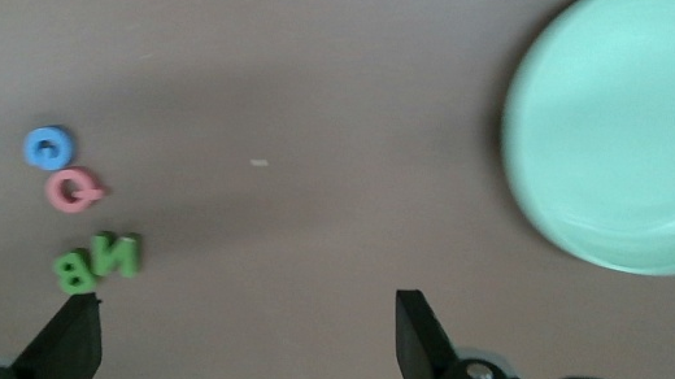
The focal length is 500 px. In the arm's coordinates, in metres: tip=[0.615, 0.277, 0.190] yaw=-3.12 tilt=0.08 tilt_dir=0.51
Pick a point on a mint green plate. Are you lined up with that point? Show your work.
Mint green plate: at (599, 105)
Where the gripper would land: (281, 160)
Gap right in the image ≈ 0.215 m
Gap up in the image ≈ 0.039 m
Image right, in the arm's axes = (cos(yaw), sin(yaw)) = (cos(-3.12), sin(-3.12)) = (-1.000, -0.022)
Image up, in the arm's axes = (-sin(yaw), cos(yaw)) = (0.022, -1.000)
Move = gap right · image right + gap up · image up = 0.215 · (-1.000, -0.022) + 0.039 · (0.022, -1.000) = (-0.214, -0.044) m
Goal = tip + move = (0.615, 0.277) + (-0.214, -0.044) = (0.401, 0.233) m
Length of the move = √((-0.214)² + (-0.044)²) = 0.218 m
Lined up (within 0.02 m)? 0.218 ≥ 0.02, so no
